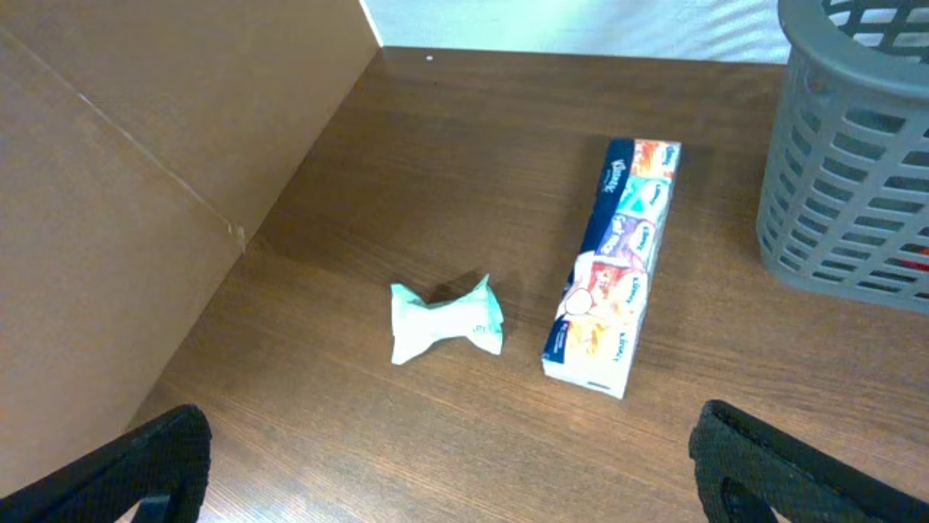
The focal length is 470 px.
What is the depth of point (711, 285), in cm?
46.1
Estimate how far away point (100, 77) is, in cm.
45.5
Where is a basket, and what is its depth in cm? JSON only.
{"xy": [844, 211], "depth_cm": 30.7}
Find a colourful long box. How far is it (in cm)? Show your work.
Pixel: (588, 353)
Edge pixels: (581, 252), (652, 271)
Size in the image = √((652 − 581)² + (271 − 252)²) = 73 px
Actual size ≈ 6.7 cm
Distance from the camera = focal length × actual size ÷ size in the image = 470 × 6.7 ÷ 73 = 43.1 cm
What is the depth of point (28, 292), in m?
0.441
